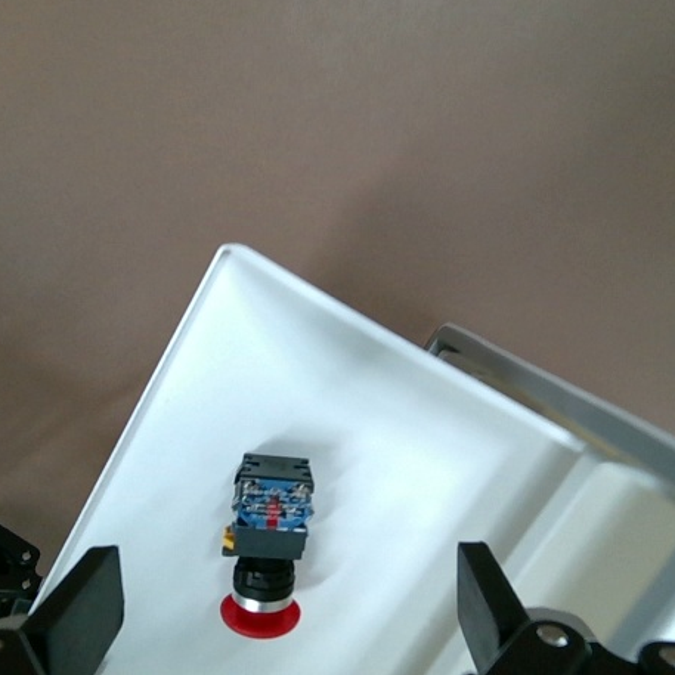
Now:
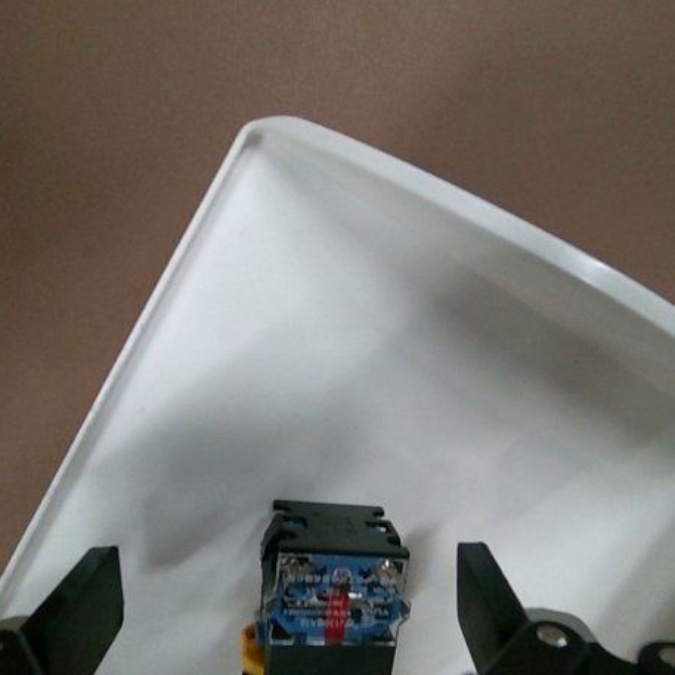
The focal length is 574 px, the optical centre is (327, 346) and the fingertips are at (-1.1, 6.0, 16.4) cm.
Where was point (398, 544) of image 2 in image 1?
[309, 476]
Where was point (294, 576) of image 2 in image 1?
[248, 491]
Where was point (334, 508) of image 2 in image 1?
[278, 458]
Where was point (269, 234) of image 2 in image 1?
[236, 308]
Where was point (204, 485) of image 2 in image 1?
[205, 445]
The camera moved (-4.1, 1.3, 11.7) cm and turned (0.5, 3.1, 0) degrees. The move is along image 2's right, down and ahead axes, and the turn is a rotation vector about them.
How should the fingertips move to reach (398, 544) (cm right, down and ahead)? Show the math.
Match in image 1: (309, 476)
Lens distortion: small
Corrected for the turn = (309, 476) rotated by (-0.5, -3.1, 0) degrees = (278, 482)
Disparity in x = 278 - 398 = -120 px
Pixels from centre = 278 - 327 = -49 px
Depth = (focal length · move right - pixels from centre · move ahead) / disparity = (574 · (-4.1) - (-49) · 11.7) / (-120) = (-2353.4 - (-573.3)) / (-120) = -1780.1 / (-120) = 14.8 cm
Right of the camera = (x - centre x) · depth / focal length = (398 - 327) · 14.8 / 574 = 1.8 cm
Down from the camera = (y - centre y) · depth / focal length = (544 - 346) · 14.8 / 574 = 5.1 cm
From the fingertips = (right, down, depth) - fingertips = (1.8, 5.1, 14.8) - (-1.1, 6.0, 16.4) = (2.9, -0.9, -1.6) cm
Would the fingertips close on that exact spot? maybe
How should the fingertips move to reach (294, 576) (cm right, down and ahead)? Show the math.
Match in image 1: (248, 491)
Lens distortion: small
Corrected for the turn = (248, 491) rotated by (-0.5, -3.1, 0) degrees = (216, 498)
Disparity in x = 216 - 294 = -78 px
Pixels from centre = 216 - 327 = -111 px
Depth = (focal length · move right - pixels from centre · move ahead) / disparity = (574 · (-4.1) - (-111) · 11.7) / (-78) = (-2353.4 - (-1298.7)) / (-78) = -1054.7 / (-78) = 13.5 cm
Right of the camera = (x - centre x) · depth / focal length = (294 - 327) · 13.5 / 574 = -0.8 cm
Down from the camera = (y - centre y) · depth / focal length = (576 - 346) · 13.5 / 574 = 5.4 cm
From the fingertips = (right, down, depth) - fingertips = (-0.8, 5.4, 13.5) - (-1.1, 6.0, 16.4) = (0.3, -0.6, -2.9) cm
Would the fingertips close on that exact spot? maybe
